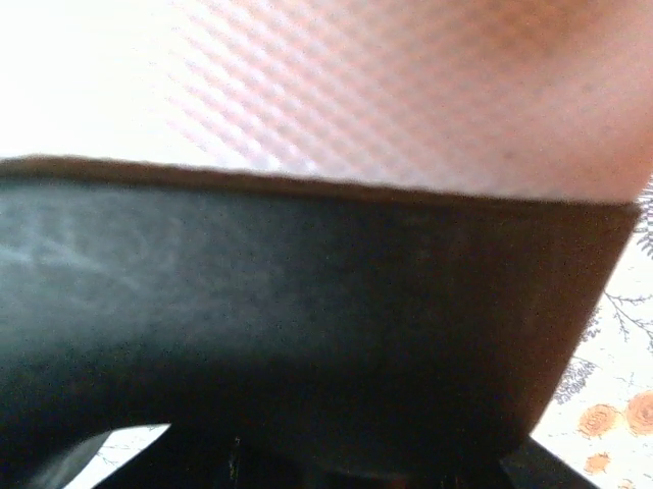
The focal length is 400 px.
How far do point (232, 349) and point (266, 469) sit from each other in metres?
0.018

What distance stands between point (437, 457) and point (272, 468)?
2.2cm

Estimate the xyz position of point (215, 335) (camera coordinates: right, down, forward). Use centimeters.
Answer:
(-1.3, 1.0, 4.7)

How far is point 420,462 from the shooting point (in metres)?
0.052

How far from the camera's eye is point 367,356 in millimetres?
47

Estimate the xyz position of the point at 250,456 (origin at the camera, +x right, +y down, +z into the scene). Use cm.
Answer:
(-1.1, 2.9, 5.4)

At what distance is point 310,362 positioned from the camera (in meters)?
0.047

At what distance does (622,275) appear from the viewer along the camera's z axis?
0.265 m

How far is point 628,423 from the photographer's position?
0.963 feet

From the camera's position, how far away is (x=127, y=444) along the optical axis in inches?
10.39

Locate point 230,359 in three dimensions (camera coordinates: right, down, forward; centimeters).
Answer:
(-1.2, 1.3, 4.7)

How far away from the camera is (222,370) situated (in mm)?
48

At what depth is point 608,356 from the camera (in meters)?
0.279

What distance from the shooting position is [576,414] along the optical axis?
0.945 ft
